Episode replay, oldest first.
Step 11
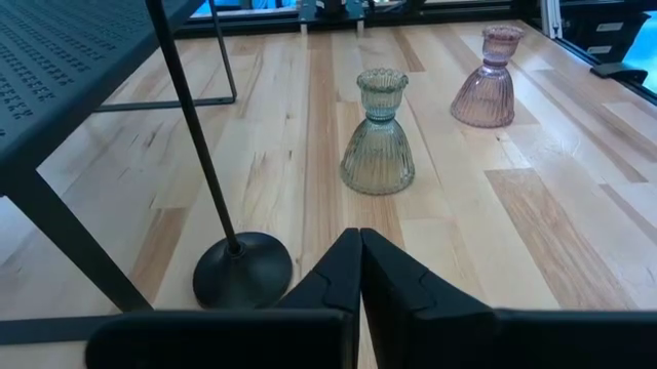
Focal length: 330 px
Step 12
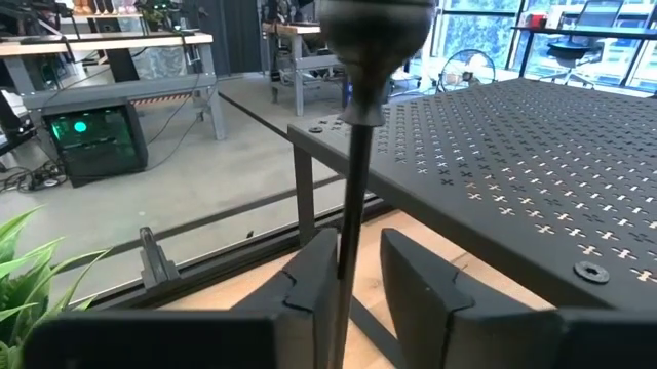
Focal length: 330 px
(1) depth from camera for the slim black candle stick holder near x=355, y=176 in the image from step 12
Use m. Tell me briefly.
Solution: 0.085 metres or so.
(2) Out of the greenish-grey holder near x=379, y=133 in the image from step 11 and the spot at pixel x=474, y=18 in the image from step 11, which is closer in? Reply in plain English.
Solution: The greenish-grey holder near x=379, y=133 in the image from step 11, I think.
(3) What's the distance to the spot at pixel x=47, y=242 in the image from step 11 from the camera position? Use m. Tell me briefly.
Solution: Around 0.279 metres.
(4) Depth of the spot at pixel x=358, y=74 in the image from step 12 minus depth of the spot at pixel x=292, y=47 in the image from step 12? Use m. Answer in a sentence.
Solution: I'd say -3.323 metres.
